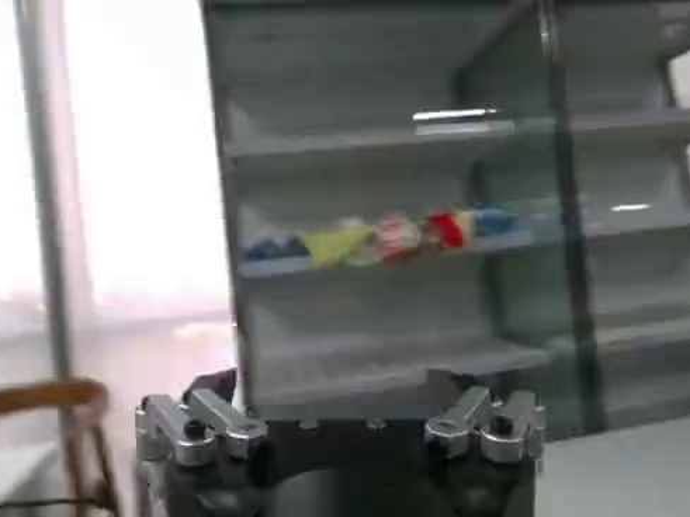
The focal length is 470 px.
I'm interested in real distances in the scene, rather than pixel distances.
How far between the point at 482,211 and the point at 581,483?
0.98m

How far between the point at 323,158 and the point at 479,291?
2.592 ft

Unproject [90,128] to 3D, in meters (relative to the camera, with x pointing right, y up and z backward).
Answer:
(-0.990, 0.506, -1.725)

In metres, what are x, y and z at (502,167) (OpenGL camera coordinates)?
(0.521, 0.302, -1.597)

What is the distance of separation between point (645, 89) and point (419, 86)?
0.91 meters

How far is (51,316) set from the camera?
5.490 ft

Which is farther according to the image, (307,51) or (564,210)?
(307,51)

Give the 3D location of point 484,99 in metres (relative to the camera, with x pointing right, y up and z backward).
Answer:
(0.473, 0.547, -1.639)

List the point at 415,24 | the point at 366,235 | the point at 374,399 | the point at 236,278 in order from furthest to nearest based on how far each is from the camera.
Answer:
the point at 374,399 → the point at 415,24 → the point at 366,235 → the point at 236,278

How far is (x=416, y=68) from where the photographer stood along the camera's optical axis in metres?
1.77

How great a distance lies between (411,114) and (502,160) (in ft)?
1.30

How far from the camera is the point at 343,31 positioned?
1.46m

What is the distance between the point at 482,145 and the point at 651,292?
95.5 centimetres

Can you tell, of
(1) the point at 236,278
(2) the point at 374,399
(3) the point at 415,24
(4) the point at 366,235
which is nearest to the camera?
(1) the point at 236,278

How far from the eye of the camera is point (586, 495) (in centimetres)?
51.8

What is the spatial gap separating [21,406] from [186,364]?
56.8cm

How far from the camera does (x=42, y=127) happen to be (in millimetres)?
1684

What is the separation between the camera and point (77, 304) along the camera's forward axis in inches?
66.88

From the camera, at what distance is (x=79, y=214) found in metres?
1.70

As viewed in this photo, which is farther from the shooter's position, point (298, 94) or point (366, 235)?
point (298, 94)

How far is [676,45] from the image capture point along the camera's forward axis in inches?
69.23

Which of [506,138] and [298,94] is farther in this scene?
[298,94]

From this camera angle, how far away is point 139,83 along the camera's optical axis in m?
1.78
